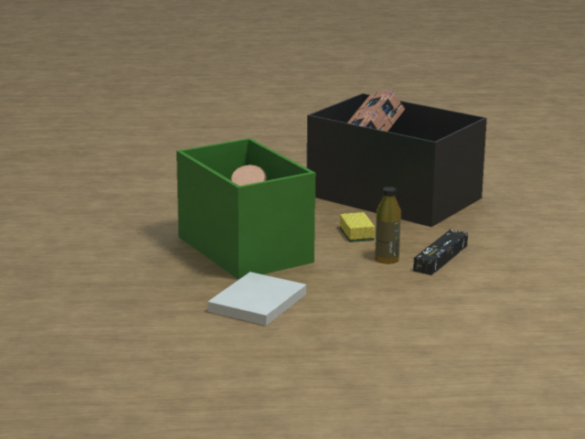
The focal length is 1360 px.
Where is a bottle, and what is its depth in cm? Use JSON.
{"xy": [388, 229], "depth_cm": 311.0}
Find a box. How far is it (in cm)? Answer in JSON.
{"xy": [257, 298], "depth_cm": 289.6}
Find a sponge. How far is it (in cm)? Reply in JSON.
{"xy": [356, 227], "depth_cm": 325.5}
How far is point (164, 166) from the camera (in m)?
3.776
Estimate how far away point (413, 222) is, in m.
3.389
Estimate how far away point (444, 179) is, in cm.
336.3
